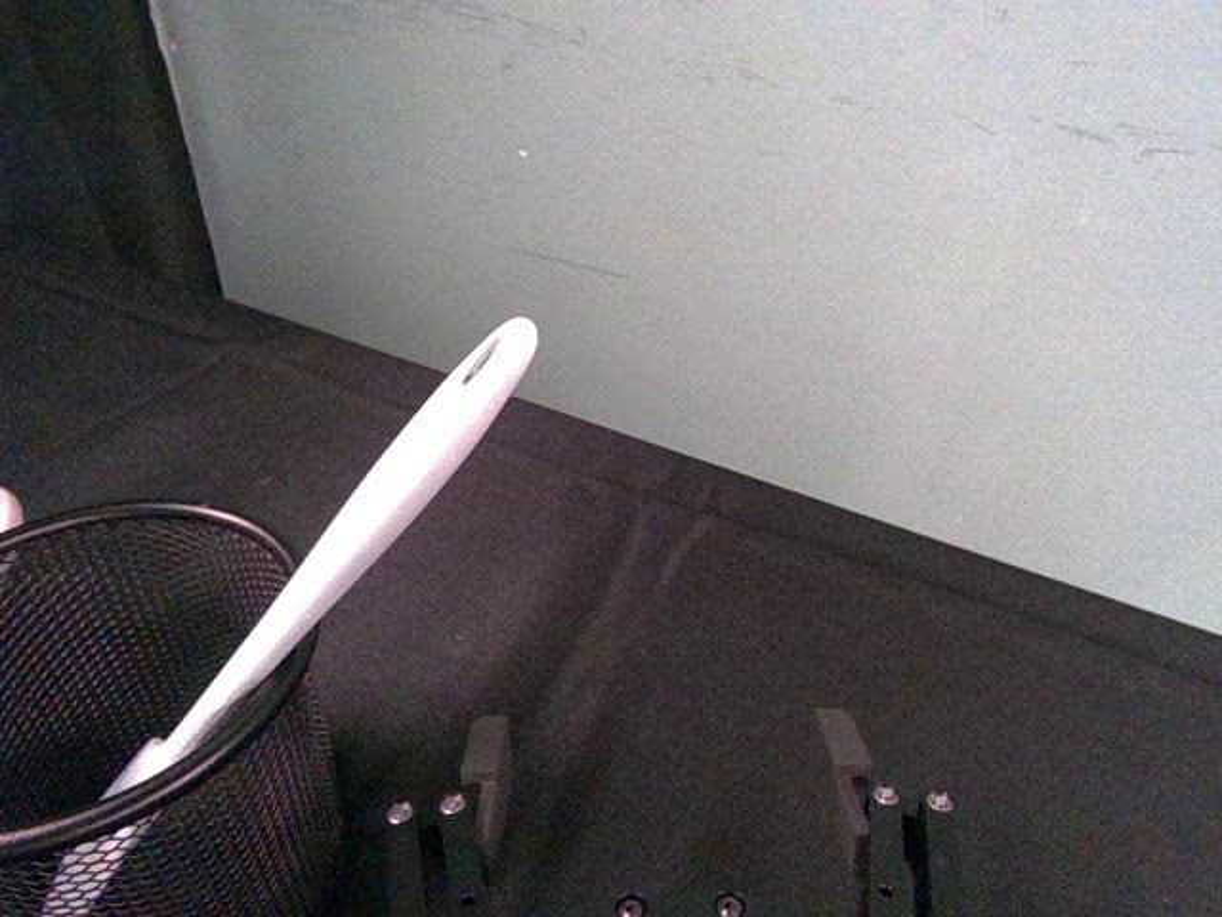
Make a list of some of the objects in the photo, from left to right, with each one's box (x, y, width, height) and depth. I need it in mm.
black mesh cup: [0, 504, 340, 413]; 189 mm
white spatula: [42, 317, 495, 600]; 135 mm

